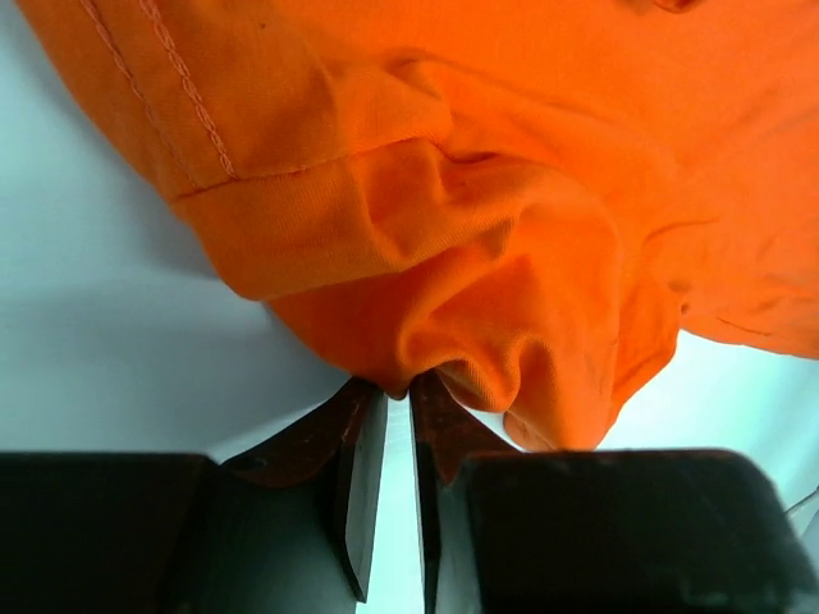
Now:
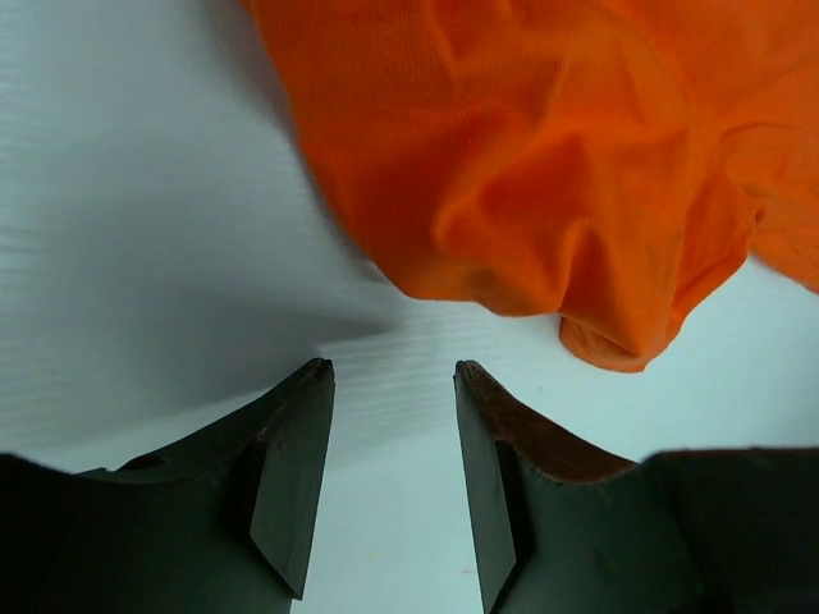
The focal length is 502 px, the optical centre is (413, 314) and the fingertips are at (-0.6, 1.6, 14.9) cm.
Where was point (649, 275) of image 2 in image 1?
[587, 378]
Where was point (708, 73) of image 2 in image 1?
[626, 197]
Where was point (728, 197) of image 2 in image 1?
[655, 297]
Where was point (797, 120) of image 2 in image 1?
[713, 215]
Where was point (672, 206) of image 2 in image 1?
[605, 317]
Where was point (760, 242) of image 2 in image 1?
[690, 322]
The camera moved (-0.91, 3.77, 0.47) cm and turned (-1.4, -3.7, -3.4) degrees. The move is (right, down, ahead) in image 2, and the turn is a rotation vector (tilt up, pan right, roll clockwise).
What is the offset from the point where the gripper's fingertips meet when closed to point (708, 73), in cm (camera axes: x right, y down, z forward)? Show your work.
Same point in image 1: (626, 197)
Lens distortion: small
Corrected for the turn = (626, 197) rotated by (1.4, 3.7, 3.4) degrees = (674, 194)
Parallax in y = 194 − 73 = 121 px
Pixels from centre = 194 − 314 = -120 px
Depth = (focal length × move down − pixels from centre × move ahead) ÷ parallax = (502 × 3.77 − (-120) × 0.47) ÷ 121 = (1892.54 − (-56.4)) ÷ 121 = 1948.94 ÷ 121 = 16.1 cm
Right of the camera ≈ 9.6 cm
Down from the camera ≈ -7.8 cm
From the fingertips = (right, down, depth) − fingertips = (9.6, -7.8, 16.1) − (-0.6, 1.6, 14.9) = (10.2, -9.4, 1.2) cm
Is that point where the fingertips would close? no
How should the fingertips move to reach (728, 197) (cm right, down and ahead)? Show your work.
Same point in image 1: (655, 297)
Lens distortion: small
Corrected for the turn = (655, 297) rotated by (1.4, 3.7, 3.4) degrees = (697, 300)
Parallax in y = 300 − 197 = 103 px
Pixels from centre = 300 − 314 = -14 px
Depth = (focal length × move down − pixels from centre × move ahead) ÷ parallax = (502 × 3.77 − (-14) × 0.47) ÷ 103 = (1892.54 − (-6.58)) ÷ 103 = 1899.12 ÷ 103 = 18.4 cm
Right of the camera ≈ 11.7 cm
Down from the camera ≈ -4.3 cm
From the fingertips = (right, down, depth) − fingertips = (11.7, -4.3, 18.4) − (-0.6, 1.6, 14.9) = (12.3, -5.9, 3.5) cm
Is that point where the fingertips would close? no
